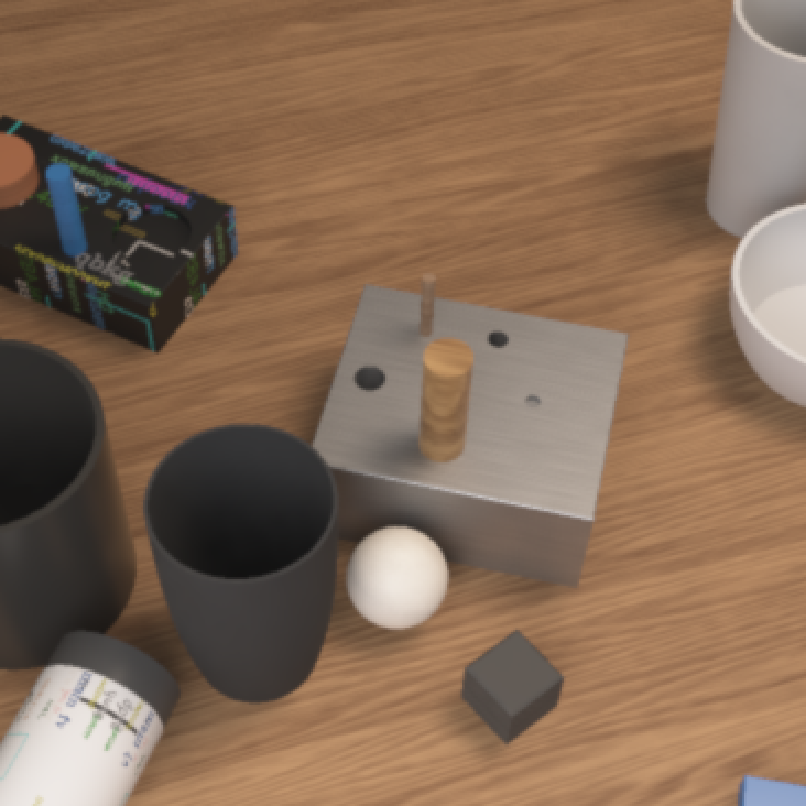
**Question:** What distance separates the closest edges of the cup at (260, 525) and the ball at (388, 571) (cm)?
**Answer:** 1.0 cm

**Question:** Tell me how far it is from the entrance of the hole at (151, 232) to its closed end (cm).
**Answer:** 0.5 cm

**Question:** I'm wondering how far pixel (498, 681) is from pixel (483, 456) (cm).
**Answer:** 8.9 cm

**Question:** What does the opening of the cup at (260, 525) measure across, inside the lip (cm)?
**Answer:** 6.2 cm

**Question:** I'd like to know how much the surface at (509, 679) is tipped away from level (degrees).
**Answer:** 0 degrees

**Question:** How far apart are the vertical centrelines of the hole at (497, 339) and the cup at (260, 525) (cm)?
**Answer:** 15.2 cm

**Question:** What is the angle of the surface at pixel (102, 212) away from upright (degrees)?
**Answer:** 90 degrees

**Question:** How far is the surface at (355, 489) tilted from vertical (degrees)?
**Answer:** 0 degrees

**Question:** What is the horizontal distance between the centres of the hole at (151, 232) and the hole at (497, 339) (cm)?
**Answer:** 16.9 cm

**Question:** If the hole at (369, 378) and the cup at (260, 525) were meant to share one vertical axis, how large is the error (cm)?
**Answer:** 10.6 cm

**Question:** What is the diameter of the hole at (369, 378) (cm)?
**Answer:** 1.3 cm

